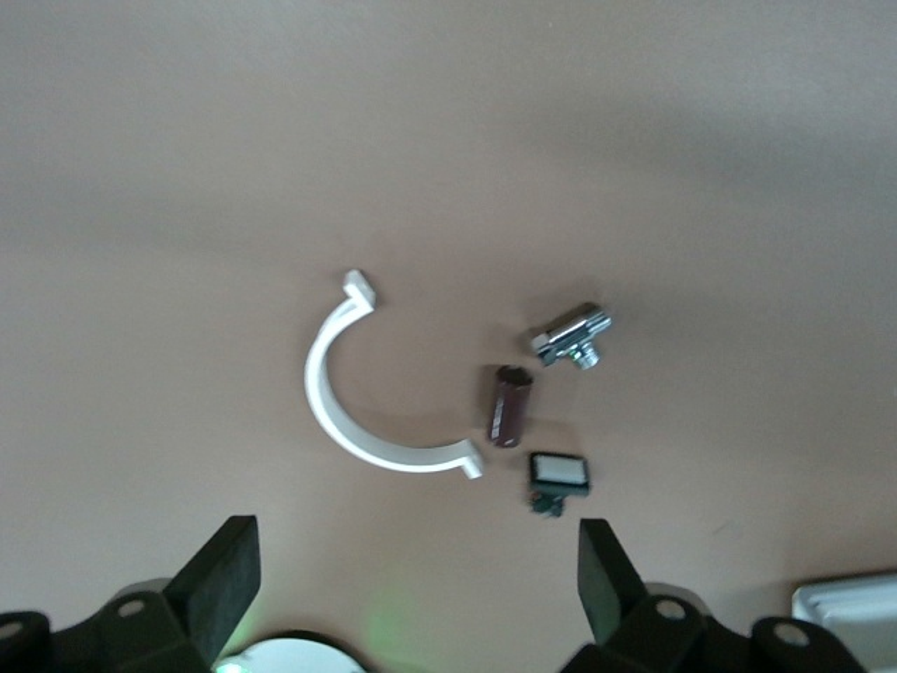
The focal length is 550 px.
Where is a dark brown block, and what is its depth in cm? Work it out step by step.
Position in the image: (510, 404)
Edge pixels: (503, 448), (516, 366)
Size in pixels = √((516 - 503)² + (448 - 366)²) = 83 px
True size ≈ 6.7 cm
Distance = focal length × true size / size in pixels = 550 × 6.7 / 83 = 44.4 cm
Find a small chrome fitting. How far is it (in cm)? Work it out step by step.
Position in the image: (572, 335)
Edge pixels: (540, 359), (612, 322)
Size in pixels = √((612 - 540)² + (359 - 322)²) = 81 px
True size ≈ 5.9 cm
Distance = focal length × true size / size in pixels = 550 × 5.9 / 81 = 40.1 cm
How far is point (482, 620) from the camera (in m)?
0.588
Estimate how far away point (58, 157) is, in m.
0.367
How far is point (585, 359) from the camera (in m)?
0.408
